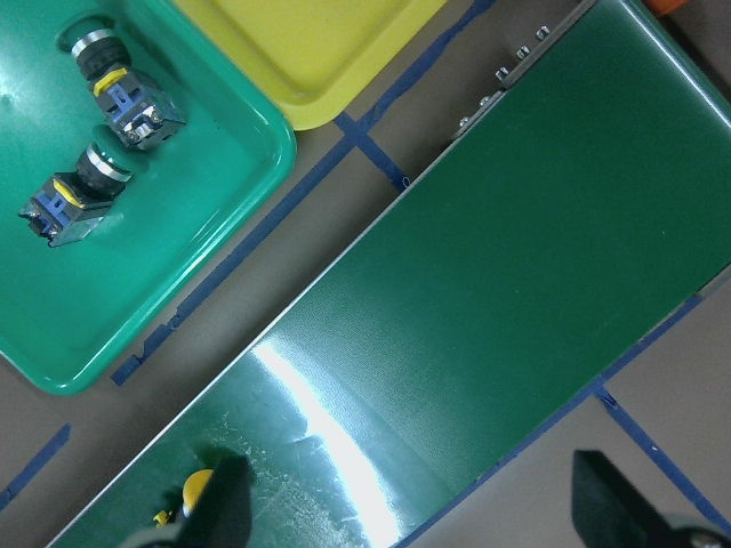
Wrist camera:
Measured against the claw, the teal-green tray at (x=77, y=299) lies left.
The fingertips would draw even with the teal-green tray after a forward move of twenty-two centimetres.
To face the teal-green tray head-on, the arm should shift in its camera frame up.
